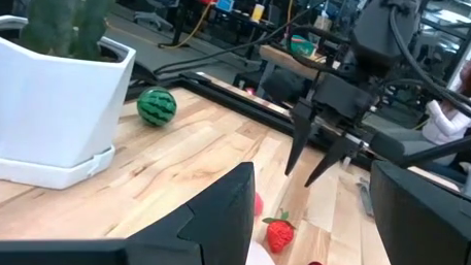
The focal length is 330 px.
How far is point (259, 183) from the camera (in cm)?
50.8
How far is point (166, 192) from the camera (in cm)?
40.4
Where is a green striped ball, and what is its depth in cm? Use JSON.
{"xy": [156, 103], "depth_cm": 52.9}
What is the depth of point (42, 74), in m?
0.285
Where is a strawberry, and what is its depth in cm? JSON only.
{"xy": [279, 228], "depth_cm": 38.2}
